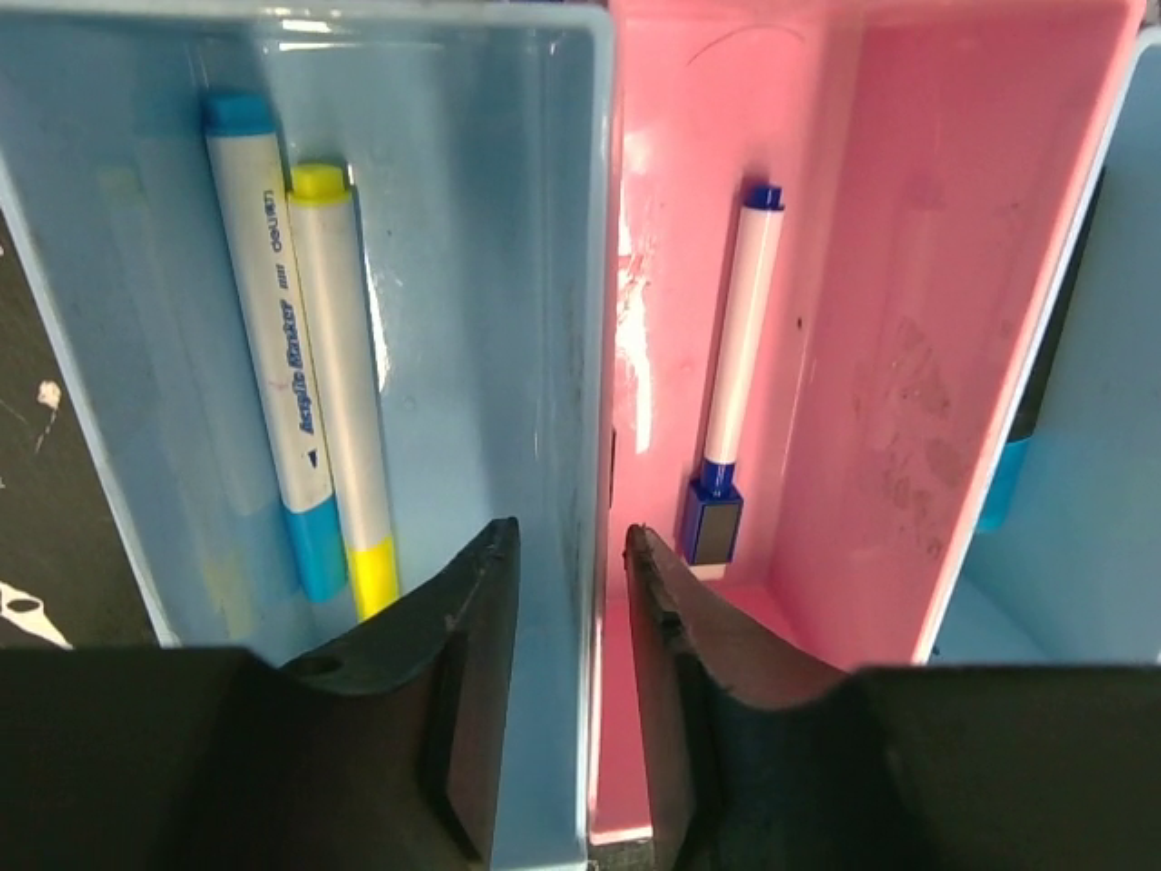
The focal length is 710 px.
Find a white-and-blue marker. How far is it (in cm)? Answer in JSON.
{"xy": [240, 118], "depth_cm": 13.8}
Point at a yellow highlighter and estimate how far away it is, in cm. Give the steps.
Pixel: (323, 225)
Edge pixels: (317, 394), (376, 385)
Span in the image = sqrt((376 - 317)^2 + (394 - 385)^2) = 60 px
Actual span: about 1.4 cm
Depth = focal length * actual span / span in the image = 710 * 1.4 / 60 = 16.6 cm
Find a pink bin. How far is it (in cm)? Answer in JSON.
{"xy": [926, 131], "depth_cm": 14.0}
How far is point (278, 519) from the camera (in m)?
0.184
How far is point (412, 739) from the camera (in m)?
0.068
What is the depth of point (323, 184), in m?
0.148
